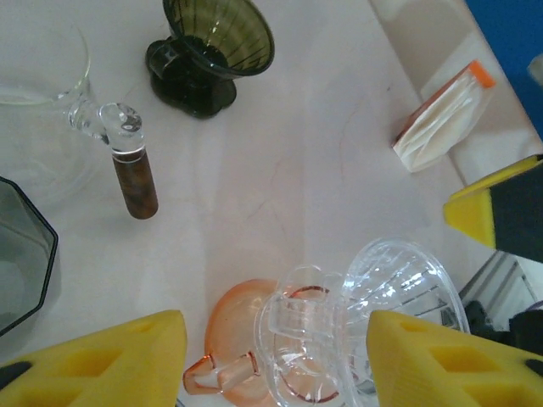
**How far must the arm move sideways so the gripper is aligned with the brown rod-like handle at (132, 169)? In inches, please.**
left by 3.5 in

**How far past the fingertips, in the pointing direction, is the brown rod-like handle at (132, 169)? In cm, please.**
12.4 cm

